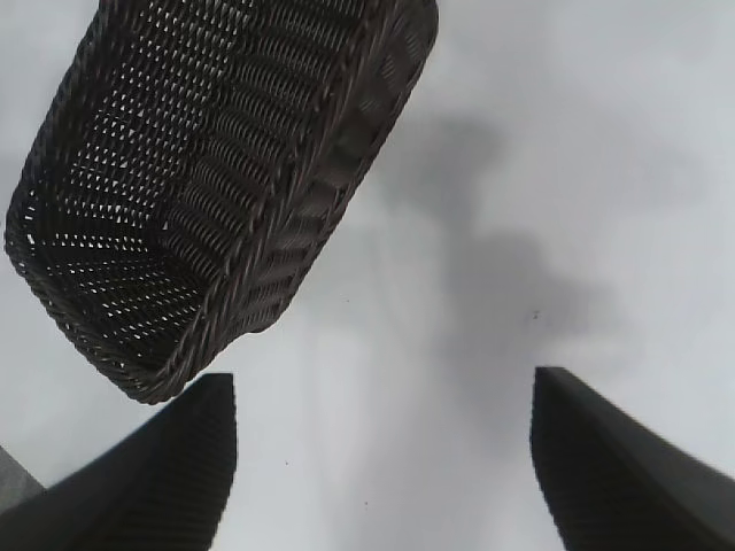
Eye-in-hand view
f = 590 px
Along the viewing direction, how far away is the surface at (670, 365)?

The depth is 0.27 metres.

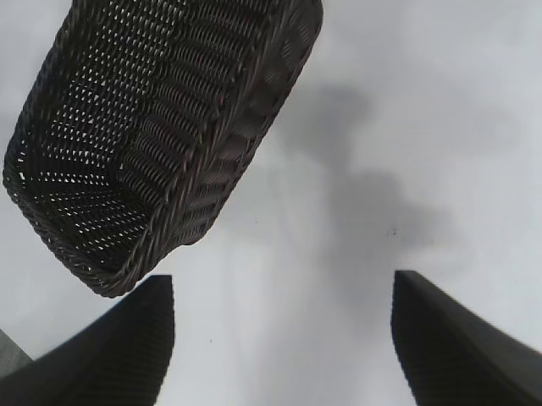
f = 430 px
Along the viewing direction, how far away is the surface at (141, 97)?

The depth is 0.38 metres.

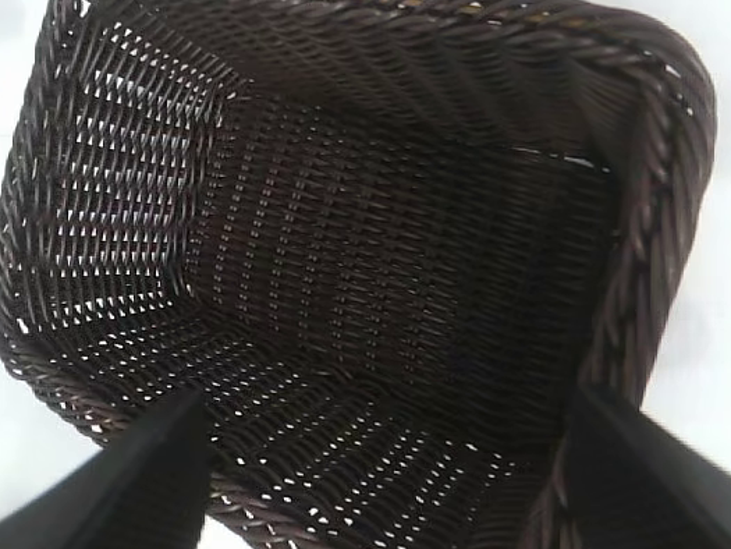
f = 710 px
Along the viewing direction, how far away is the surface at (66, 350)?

The depth is 0.34 metres.

